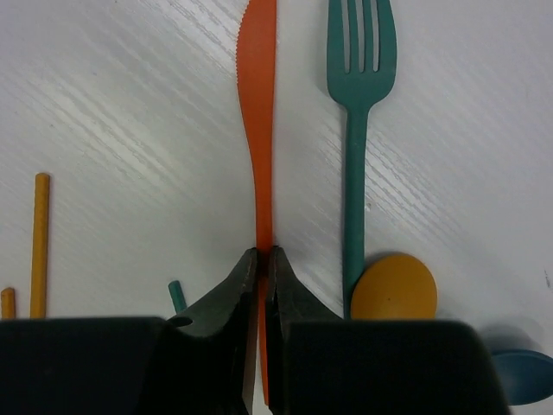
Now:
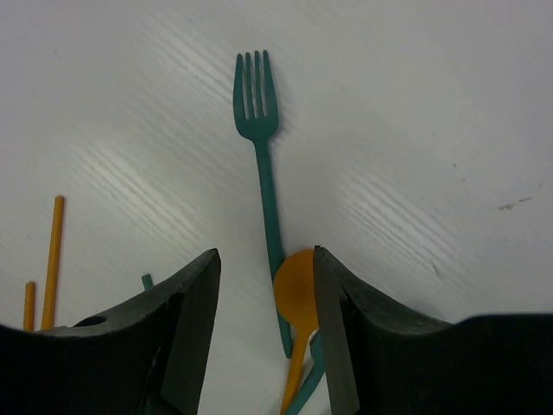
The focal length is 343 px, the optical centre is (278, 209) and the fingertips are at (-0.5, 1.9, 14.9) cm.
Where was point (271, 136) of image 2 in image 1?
[375, 102]
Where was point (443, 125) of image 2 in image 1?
out of view
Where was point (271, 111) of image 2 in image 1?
[386, 63]
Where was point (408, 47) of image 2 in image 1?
out of view
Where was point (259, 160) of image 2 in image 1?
[352, 135]
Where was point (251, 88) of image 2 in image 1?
[356, 24]
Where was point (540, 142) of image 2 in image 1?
out of view
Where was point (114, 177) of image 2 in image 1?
[125, 149]
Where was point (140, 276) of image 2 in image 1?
[167, 283]
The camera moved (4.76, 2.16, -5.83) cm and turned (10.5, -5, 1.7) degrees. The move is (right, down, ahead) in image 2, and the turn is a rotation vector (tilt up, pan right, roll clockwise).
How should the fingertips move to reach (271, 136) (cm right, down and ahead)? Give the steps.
In image 1: (375, 102)
Lens distortion: small
Corrected for the turn = (375, 102) rotated by (-10.5, 5, -1.7) degrees = (401, 163)
Shift in x = 401 - 271 = 130 px
Pixels from centre = 401 - 278 = 123 px
Depth = (focal length * move right - pixels from centre * move ahead) / shift = (343 * 4.76 - 123 * (-5.83)) / 130 = (1632.68 - (-717.09)) / 130 = 2349.77 / 130 = 18.1 cm
Right of the camera = (x - centre x) * depth / focal length = (271 - 278) * 18.1 / 343 = -0.4 cm
Down from the camera = (y - centre y) * depth / focal length = (136 - 209) * 18.1 / 343 = -3.9 cm
Offset = (right, down, depth) - fingertips = (-0.4, -3.9, 18.1) - (-0.5, 1.9, 14.9) = (0.1, -5.8, 3.2) cm
Between the fingers? no
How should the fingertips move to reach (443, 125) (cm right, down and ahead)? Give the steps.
In image 1: out of view, so can't triangulate
Depth ~ 17.8 cm
Right of the camera = (x - centre x) * depth / focal length = (443 - 278) * 17.8 / 343 = 8.6 cm
Down from the camera = (y - centre y) * depth / focal length = (125 - 209) * 17.8 / 343 = -4.4 cm
Offset = (right, down, depth) - fingertips = (8.6, -4.4, 17.8) - (-0.5, 1.9, 14.9) = (9.1, -6.3, 2.9) cm
Between the fingers? no
